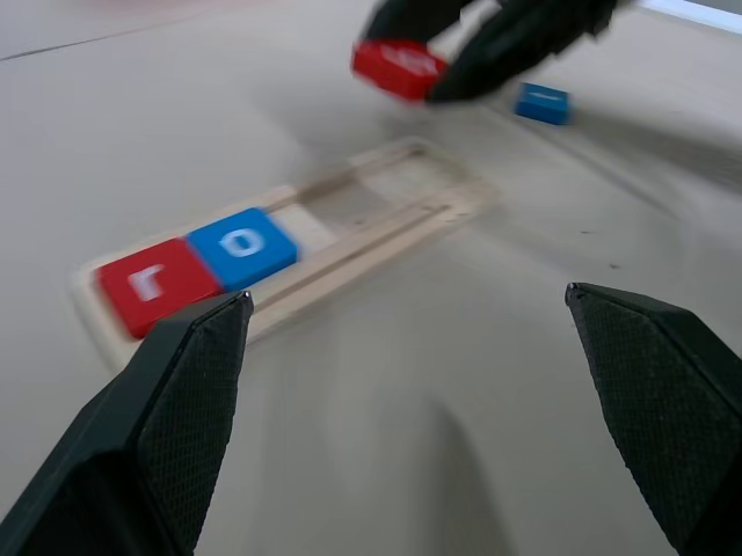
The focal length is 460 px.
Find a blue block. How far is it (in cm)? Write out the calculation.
Pixel: (543, 102)
Endpoints: (517, 97), (570, 111)
Span in the image = √((570 − 517)² + (111 − 97)²) = 55 px
Actual span ≈ 3.2 cm
Depth = focal length × actual span / span in the image = 460 × 3.2 / 55 = 26.8 cm
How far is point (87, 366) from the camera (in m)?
0.14
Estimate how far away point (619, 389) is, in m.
0.08
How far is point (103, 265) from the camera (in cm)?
15.4
